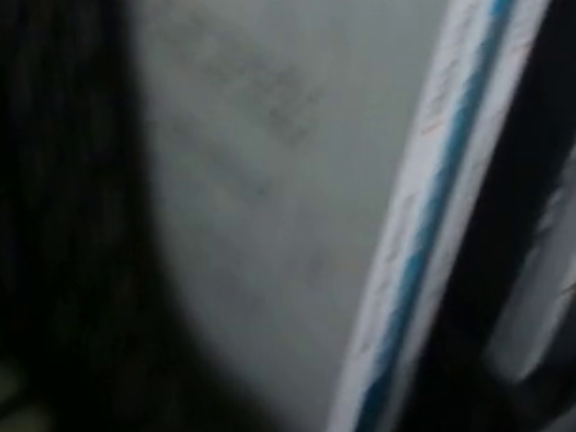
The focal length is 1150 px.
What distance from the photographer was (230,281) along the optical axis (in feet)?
1.255

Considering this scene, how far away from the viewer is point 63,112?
42.1 cm

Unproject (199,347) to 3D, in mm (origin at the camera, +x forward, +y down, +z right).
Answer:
(411, 46, -31)

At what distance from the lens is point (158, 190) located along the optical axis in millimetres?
393

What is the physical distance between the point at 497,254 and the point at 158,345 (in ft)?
0.415

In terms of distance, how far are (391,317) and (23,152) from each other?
0.565 feet

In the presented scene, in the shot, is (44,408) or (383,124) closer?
(383,124)

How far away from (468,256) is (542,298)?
32 millimetres

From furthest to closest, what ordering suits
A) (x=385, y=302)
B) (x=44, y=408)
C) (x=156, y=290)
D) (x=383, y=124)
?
(x=44, y=408)
(x=156, y=290)
(x=385, y=302)
(x=383, y=124)

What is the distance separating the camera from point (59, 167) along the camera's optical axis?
1.439ft

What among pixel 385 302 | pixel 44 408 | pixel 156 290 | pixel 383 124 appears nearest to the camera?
pixel 383 124

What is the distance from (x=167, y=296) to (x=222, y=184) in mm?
65

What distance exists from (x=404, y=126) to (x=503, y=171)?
9.7 centimetres

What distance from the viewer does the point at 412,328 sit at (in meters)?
0.398

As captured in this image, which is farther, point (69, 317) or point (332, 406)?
point (69, 317)

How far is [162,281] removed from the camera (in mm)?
412

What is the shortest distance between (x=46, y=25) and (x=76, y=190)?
6.3 cm

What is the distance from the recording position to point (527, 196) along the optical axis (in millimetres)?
384

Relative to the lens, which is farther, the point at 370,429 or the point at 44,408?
the point at 44,408

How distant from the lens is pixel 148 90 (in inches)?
14.74

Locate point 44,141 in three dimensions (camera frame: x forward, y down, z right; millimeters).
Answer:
(441, -28, -90)

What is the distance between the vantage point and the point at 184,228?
390mm

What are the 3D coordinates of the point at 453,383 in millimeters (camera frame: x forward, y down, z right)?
(422, 62, 61)
